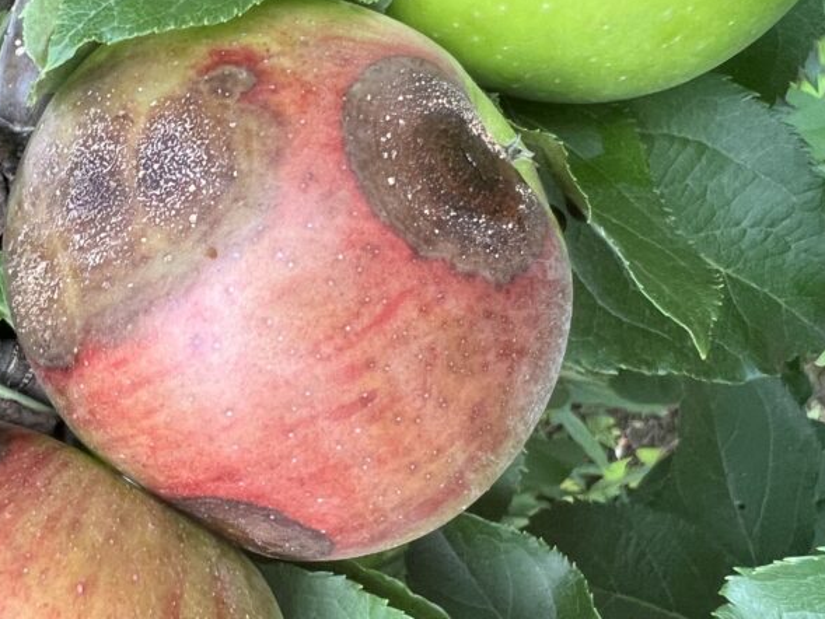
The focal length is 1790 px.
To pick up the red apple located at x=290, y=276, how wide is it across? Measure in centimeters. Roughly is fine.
Around 7 cm across.

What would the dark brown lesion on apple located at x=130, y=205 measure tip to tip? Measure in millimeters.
Approximately 45 mm.

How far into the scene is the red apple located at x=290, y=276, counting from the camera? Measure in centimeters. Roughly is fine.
It's 22 cm away.

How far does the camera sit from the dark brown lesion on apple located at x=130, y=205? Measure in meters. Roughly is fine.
Estimated at 0.23 m.

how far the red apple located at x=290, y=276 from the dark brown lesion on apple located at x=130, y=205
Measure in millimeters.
Looks like 23 mm.

